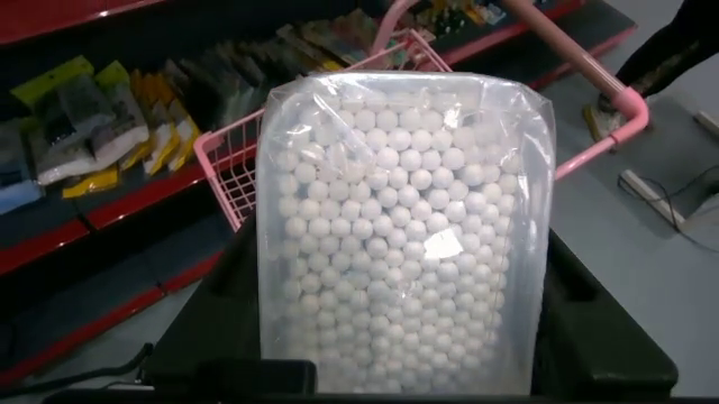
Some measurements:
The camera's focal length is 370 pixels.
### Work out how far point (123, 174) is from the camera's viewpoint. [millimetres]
It's about 785 mm away.

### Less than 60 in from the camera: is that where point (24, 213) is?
Yes.

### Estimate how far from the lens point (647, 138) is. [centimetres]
The depth is 171.3 cm.

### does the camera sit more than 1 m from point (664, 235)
Yes.

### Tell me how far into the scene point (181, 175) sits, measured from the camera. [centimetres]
About 81.6 cm from the camera.

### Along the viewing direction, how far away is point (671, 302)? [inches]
About 54.4 in.

